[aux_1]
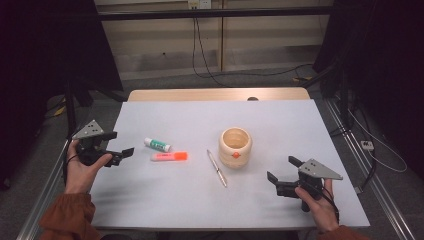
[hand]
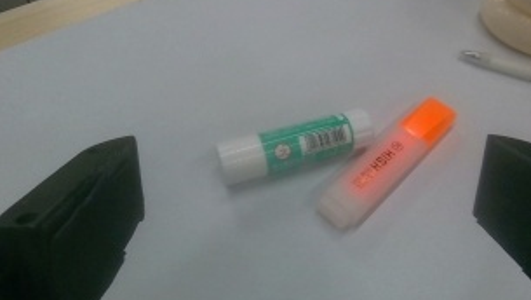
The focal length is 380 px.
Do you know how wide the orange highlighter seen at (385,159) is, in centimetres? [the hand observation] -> 2.7
